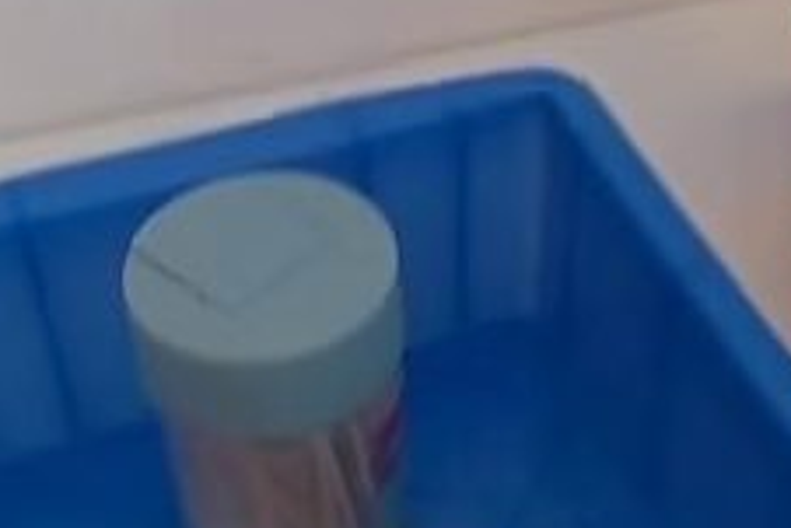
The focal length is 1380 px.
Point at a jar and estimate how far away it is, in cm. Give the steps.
Pixel: (264, 274)
Edge pixels: (161, 415), (400, 362)
Size in the image = √((400 - 161)² + (415 - 362)²) = 245 px
Real size ≈ 4.3 cm
Depth = focal length · real size / size in the image = 1380 · 4.3 / 245 = 24.2 cm
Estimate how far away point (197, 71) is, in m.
0.42
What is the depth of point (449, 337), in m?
0.34
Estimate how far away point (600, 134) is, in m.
0.29
